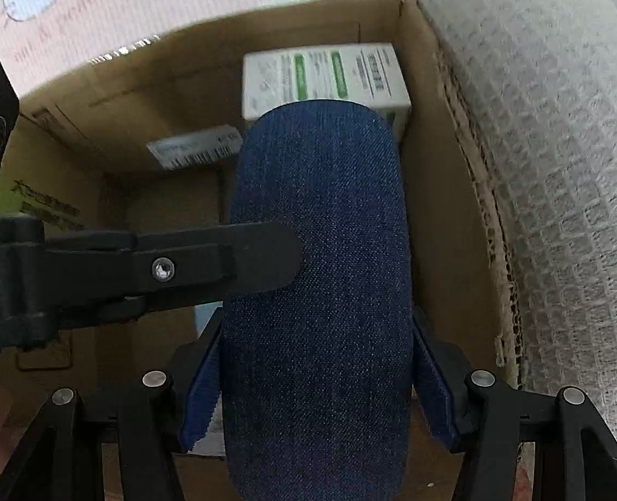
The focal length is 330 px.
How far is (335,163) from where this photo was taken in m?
0.103

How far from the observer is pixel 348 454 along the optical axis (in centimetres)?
9.1

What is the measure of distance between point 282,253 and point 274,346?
0.095 ft

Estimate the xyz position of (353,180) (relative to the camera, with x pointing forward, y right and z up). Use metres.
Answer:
(0.103, 0.014, 0.022)

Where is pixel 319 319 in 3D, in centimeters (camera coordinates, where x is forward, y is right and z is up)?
(9.7, 0.3, -2.0)

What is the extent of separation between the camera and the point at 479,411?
0.223ft

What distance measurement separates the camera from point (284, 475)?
0.301ft

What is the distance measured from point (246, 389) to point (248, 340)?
16mm

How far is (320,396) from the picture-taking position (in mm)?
94

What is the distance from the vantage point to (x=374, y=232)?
10.1 centimetres

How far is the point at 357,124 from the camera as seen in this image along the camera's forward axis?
106 millimetres

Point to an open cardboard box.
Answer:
(469, 206)

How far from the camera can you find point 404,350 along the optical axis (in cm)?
9.8

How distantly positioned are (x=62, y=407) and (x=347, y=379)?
0.078 metres

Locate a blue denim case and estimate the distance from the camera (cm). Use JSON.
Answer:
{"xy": [317, 293], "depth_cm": 9.7}

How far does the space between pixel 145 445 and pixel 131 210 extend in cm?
27.4
